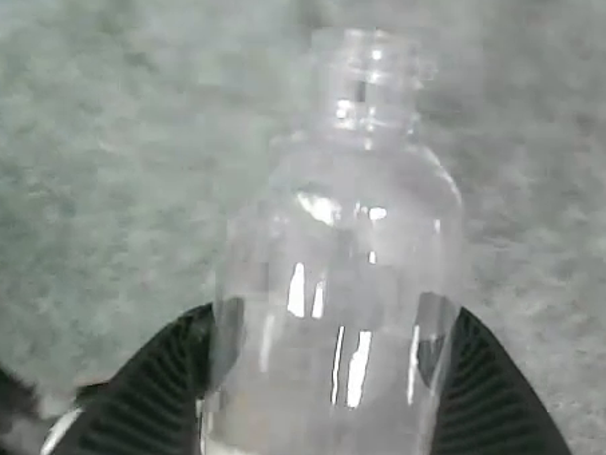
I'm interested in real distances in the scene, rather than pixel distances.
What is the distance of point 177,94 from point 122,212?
4.4 cm

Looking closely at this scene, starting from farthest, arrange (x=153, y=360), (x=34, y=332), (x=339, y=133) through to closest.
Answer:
(x=34, y=332), (x=339, y=133), (x=153, y=360)

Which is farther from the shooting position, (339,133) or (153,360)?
(339,133)

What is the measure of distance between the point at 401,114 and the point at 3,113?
113 millimetres

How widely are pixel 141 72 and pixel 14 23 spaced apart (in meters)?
0.034

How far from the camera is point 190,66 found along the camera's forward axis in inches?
6.46

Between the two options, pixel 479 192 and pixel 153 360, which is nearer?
pixel 153 360

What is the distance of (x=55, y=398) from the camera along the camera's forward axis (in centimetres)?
23.5

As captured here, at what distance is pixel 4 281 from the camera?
0.207m

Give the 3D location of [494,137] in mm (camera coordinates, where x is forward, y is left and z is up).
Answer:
(168, -54, 25)

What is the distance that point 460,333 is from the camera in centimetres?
12.3

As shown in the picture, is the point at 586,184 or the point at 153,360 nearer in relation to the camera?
the point at 153,360

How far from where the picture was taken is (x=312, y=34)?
157mm

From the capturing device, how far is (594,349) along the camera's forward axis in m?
0.203

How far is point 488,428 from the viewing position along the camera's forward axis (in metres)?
0.094

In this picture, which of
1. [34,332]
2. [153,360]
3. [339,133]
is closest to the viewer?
[153,360]

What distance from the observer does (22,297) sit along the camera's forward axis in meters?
0.211

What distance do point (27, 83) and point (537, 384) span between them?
7.49 inches

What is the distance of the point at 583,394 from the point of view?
0.213 meters

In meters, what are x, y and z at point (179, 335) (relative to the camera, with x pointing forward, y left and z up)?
(0.115, 0.023, -0.020)

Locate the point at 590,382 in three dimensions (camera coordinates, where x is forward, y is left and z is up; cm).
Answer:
(21.0, -10.1, -5.4)

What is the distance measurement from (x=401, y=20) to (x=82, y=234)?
0.386ft
